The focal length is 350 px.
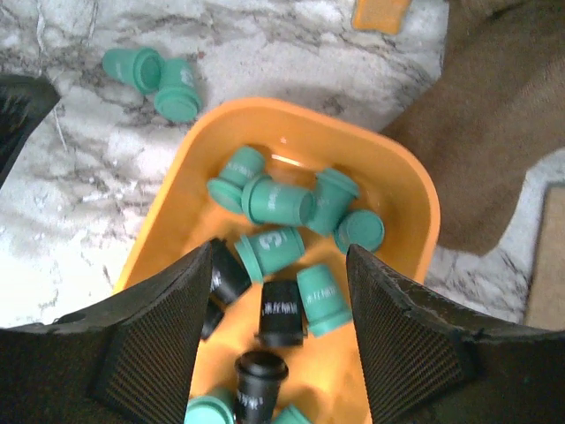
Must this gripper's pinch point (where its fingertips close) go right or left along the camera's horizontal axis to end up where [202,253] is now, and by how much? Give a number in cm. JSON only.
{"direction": "left", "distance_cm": 2.5}

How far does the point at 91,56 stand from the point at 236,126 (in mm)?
177

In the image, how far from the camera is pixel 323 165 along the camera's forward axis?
0.267m

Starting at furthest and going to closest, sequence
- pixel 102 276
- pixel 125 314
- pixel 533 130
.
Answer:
pixel 102 276, pixel 533 130, pixel 125 314

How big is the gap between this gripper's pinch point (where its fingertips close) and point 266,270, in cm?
9.0

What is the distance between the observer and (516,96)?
0.174 m

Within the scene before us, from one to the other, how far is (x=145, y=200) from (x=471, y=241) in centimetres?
25.1

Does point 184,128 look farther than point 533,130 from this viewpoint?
Yes

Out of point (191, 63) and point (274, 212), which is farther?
point (191, 63)

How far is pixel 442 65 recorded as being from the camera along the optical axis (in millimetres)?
289

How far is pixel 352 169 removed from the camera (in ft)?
0.828

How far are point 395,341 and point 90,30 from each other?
1.193ft

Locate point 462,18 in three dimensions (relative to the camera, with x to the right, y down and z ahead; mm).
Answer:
(130, -143, 251)

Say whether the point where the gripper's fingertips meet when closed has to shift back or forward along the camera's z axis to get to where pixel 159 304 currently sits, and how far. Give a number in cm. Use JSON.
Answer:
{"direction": "back", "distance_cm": 6.4}

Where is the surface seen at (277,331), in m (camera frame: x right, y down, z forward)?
(-0.004, 0.076, 0.223)

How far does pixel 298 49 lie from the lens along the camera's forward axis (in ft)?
0.979

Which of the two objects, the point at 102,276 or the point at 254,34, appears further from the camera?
the point at 254,34

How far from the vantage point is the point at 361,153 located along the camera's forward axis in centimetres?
22.7

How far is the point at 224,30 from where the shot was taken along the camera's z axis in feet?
1.001

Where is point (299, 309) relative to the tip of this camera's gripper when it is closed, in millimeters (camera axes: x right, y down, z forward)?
(16, 46, 84)

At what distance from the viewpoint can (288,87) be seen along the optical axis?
29.2 centimetres

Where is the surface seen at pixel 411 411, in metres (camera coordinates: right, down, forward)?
(0.029, 0.044, 0.077)

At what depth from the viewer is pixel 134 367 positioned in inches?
2.76

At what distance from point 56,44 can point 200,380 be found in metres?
0.316

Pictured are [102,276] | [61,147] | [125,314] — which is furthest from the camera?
[61,147]

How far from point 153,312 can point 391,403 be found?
64 mm

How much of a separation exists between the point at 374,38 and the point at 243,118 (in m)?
0.152
